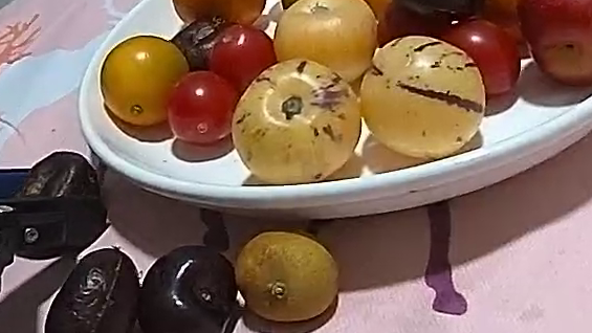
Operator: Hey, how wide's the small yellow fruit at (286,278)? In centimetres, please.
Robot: ~2.8 cm
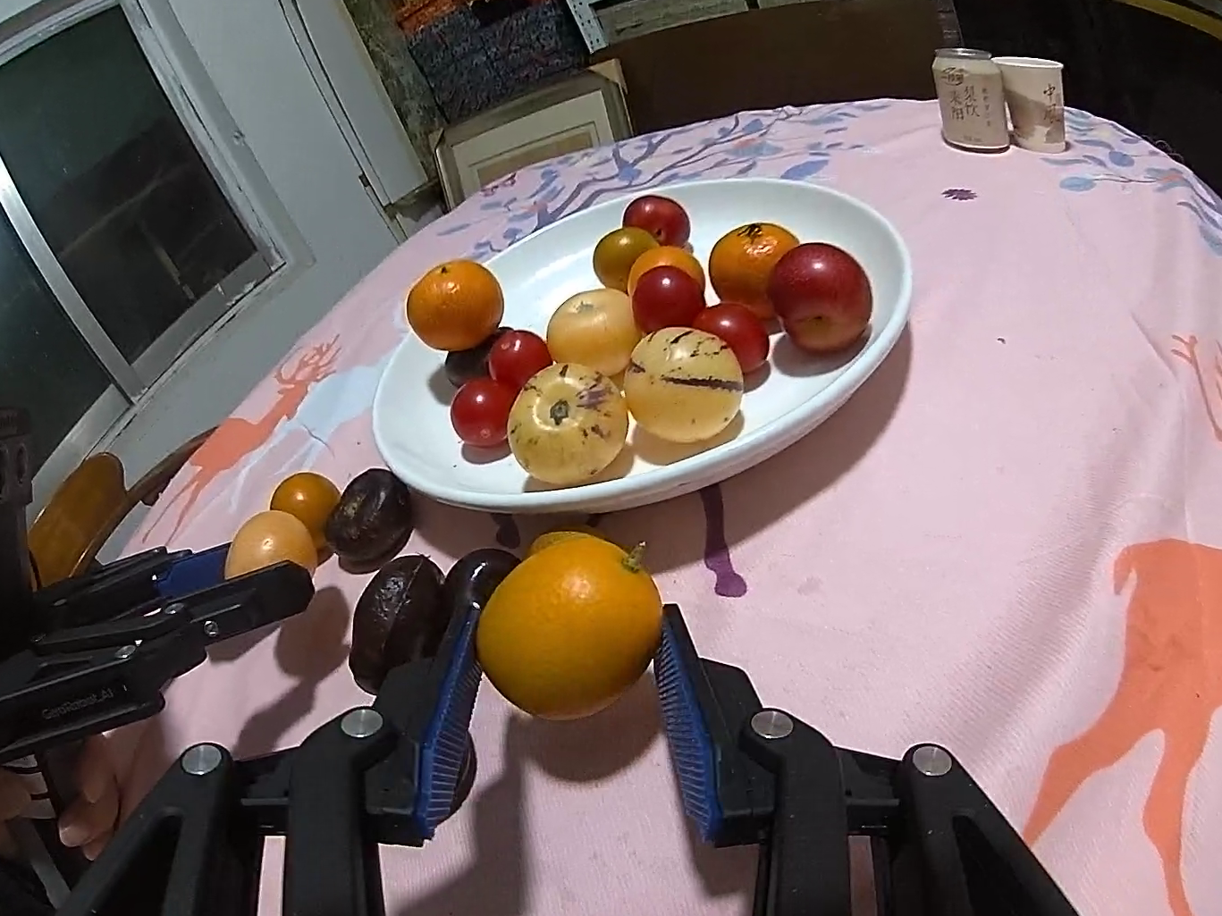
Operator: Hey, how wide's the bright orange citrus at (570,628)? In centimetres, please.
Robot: ~4.4 cm
